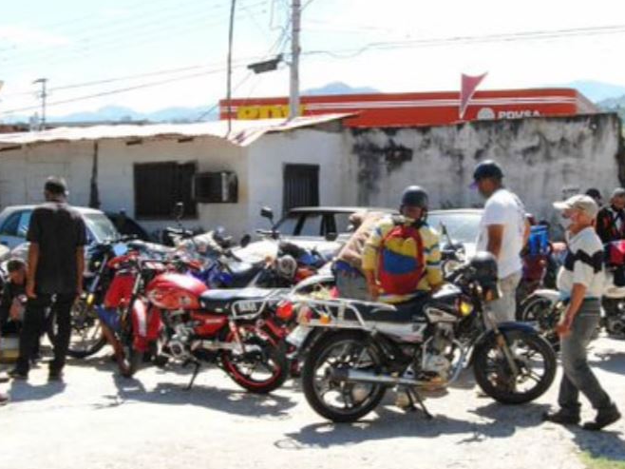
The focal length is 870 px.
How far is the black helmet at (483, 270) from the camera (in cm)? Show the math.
Edge pixels: (477, 253), (494, 289)
Real size ≈ 29.7 cm
Apparent size = √((494 − 477)² + (289 − 253)²) = 40 px
Distance from the camera = focal length × real size ÷ apparent size = 870 × 29.7 ÷ 40 = 646.0 cm
